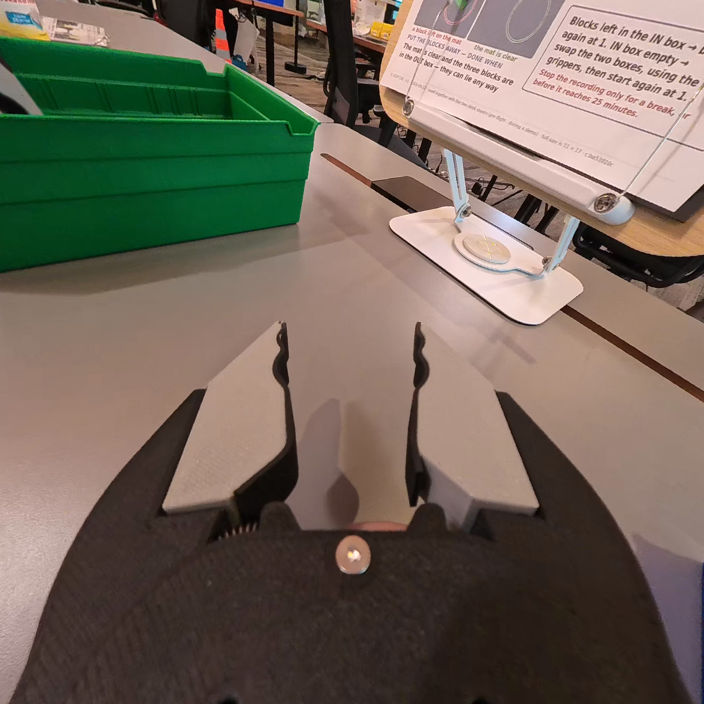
camera to the grey tabletop at (190, 323) distance pls
Round it. -> 23 cm
How far away does the printed sheet at (533, 95) sit from the point where this was shot? Round it. -> 22 cm
I want to know how far pixel (93, 572) is from the camera. Round it. -> 5 cm
What is the depth value of pixel (7, 31)? Round it. -> 45 cm
Say which is more distant from the camera: pixel (230, 305) or pixel (512, 325). -> pixel (512, 325)
